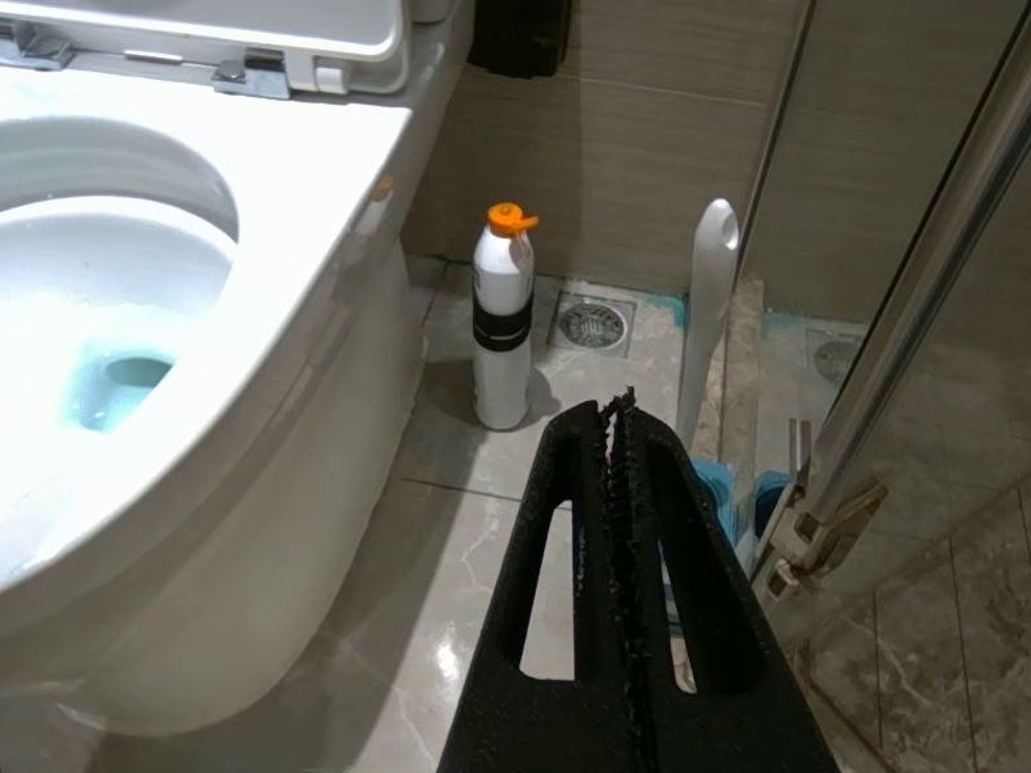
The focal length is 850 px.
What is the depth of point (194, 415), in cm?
43.2
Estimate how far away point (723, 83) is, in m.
0.852
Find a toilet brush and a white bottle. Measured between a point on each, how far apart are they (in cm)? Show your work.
Toilet brush: at (708, 281), depth: about 52.2 cm
White bottle: at (502, 329), depth: about 81.9 cm
Offset in the image plane: about 13.0 cm
Depth offset = 81.9 - 52.2 = 29.7 cm
Distance = sqrt(offset in the image plane^2 + depth offset^2) = sqrt(13.0^2 + 29.7^2) = 32.4 cm
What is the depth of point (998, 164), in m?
0.306
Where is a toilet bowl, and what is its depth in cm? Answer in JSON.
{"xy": [298, 172], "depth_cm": 55.6}
